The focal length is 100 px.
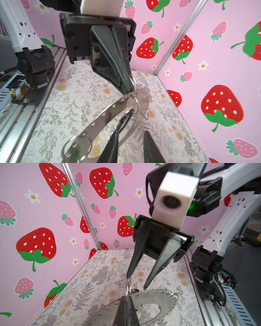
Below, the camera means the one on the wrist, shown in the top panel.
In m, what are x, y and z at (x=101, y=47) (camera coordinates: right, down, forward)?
(-0.034, -0.037, 0.115)

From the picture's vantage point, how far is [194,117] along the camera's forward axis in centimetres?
59.8

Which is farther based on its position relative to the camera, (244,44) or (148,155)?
(244,44)

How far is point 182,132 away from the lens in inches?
21.11

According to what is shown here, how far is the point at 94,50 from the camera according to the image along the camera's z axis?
0.417ft

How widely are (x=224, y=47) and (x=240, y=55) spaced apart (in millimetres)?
81

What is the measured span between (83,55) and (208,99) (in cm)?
65.8

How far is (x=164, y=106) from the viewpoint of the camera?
0.632m

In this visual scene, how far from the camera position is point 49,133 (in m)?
0.307

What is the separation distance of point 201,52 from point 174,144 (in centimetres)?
52.9

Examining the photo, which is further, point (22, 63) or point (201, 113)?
point (201, 113)

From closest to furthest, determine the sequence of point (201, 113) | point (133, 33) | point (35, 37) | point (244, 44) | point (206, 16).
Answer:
point (133, 33) → point (35, 37) → point (244, 44) → point (201, 113) → point (206, 16)

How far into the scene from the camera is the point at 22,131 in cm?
28.7

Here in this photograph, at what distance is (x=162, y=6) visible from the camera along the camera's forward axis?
61.1cm

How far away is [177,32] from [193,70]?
300 mm

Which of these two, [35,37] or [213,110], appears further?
[213,110]

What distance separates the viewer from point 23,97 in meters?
0.337

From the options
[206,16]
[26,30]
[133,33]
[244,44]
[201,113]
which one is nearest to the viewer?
[133,33]

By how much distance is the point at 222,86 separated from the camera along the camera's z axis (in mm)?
499

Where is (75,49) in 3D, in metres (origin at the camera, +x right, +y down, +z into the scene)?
(-0.073, -0.041, 0.131)

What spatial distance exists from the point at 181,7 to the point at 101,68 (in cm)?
75.6

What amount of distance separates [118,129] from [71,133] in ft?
1.041

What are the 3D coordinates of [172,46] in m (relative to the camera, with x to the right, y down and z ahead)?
(0.335, -0.263, 0.788)
